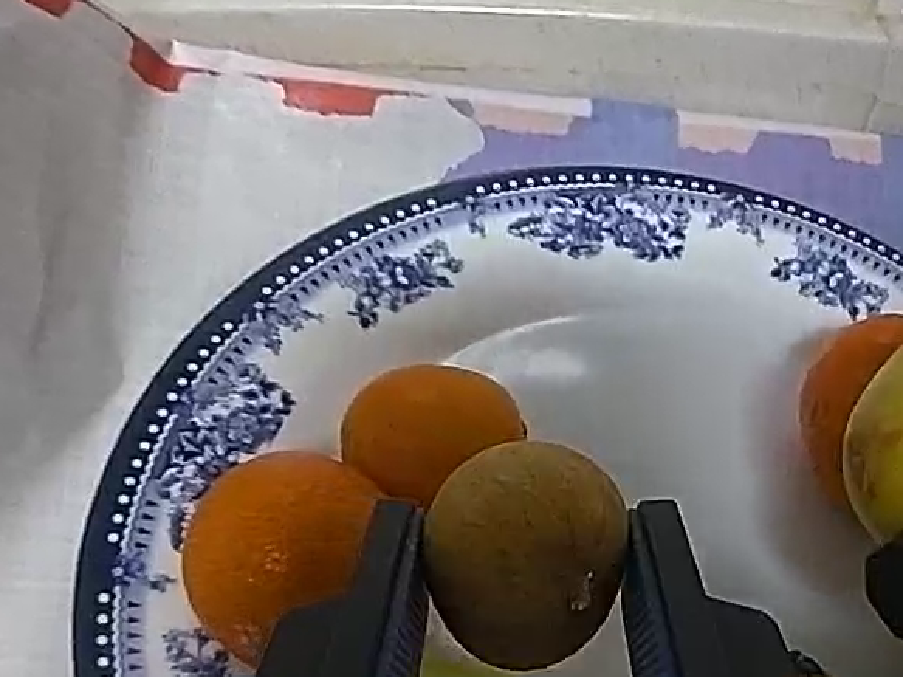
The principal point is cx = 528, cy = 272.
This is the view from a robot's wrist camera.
Relative to the camera, what is the 3D location of the brown kiwi? Give three values in centimetres along the axes x right, y down, z forward.
(0.1, 2.6, 10.5)
